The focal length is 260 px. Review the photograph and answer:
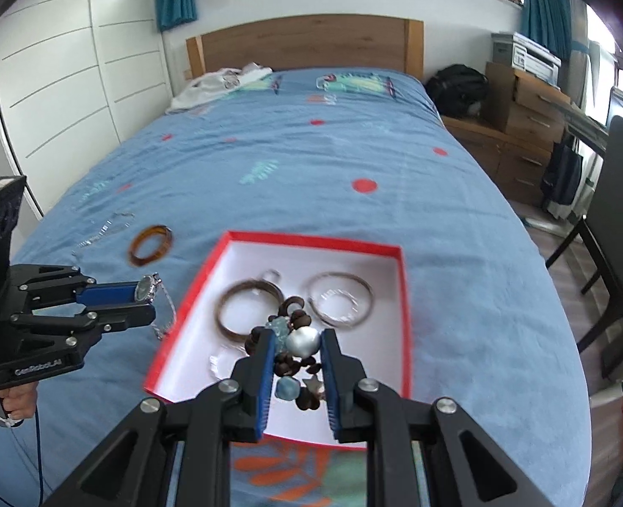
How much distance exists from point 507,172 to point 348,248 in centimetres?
154.3

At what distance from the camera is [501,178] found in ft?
4.04

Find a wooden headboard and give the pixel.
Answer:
[302, 42]

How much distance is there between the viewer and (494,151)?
1142 mm

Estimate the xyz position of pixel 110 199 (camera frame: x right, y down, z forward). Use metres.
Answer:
(-0.475, -0.139, 0.475)

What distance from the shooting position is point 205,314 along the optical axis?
25.3 centimetres

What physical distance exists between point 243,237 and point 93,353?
0.24m

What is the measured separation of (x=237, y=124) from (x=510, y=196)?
1622 mm

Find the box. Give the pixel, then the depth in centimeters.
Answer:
(403, 322), 21.2 centimeters

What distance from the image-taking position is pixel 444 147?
0.60 metres

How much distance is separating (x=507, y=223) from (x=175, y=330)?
1.677ft

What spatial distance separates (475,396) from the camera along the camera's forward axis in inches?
6.68

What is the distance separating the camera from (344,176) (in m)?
0.46

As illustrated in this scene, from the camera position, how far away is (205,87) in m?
1.16

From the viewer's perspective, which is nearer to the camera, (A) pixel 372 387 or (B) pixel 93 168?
(A) pixel 372 387

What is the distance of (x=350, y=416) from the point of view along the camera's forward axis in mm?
68

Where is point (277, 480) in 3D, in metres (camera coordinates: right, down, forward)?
(-0.023, 0.172, 0.141)

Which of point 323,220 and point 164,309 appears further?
point 323,220

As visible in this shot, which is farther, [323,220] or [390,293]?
[323,220]
